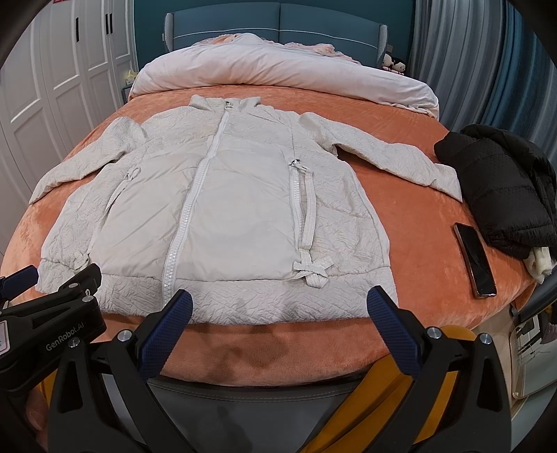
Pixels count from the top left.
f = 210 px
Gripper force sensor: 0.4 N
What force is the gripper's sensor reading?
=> 0.4 N
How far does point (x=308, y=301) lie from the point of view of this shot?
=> 19.3 centimetres
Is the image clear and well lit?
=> Yes, it is evenly lit and mostly sharp.
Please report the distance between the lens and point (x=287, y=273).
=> 20.4 centimetres
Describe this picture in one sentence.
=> A pale grey zip-up jacket lies spread out on a bed with an orange sheet, with a pale pink duvet bunched up near the headboard, a phone and a black padded item to the right, and black gripper parts in the foreground.
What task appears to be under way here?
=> Probably folding a jacket
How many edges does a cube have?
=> 12 edges
